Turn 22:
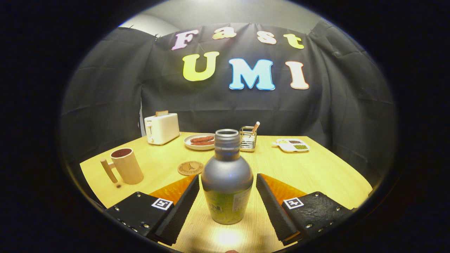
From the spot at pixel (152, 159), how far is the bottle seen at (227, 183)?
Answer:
16.8 in
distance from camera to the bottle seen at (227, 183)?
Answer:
3.9 in
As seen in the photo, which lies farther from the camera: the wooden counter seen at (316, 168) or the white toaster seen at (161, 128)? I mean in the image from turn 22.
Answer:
the white toaster
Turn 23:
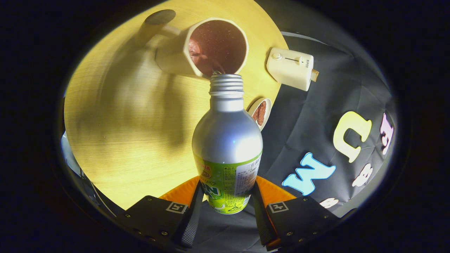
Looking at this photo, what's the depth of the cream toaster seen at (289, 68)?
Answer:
11.4 in
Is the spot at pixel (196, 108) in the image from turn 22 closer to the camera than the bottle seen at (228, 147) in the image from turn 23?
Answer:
no
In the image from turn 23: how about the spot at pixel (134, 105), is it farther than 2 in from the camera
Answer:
yes
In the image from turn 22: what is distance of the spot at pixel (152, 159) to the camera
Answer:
15.2 in
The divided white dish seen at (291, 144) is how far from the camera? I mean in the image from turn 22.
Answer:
18.4 in
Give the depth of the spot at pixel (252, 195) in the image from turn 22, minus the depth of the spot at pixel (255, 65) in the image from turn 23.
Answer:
-3.7 in
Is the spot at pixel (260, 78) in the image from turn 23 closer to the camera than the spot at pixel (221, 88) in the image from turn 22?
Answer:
yes
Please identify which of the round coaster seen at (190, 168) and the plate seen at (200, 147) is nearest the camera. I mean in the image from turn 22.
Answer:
the round coaster
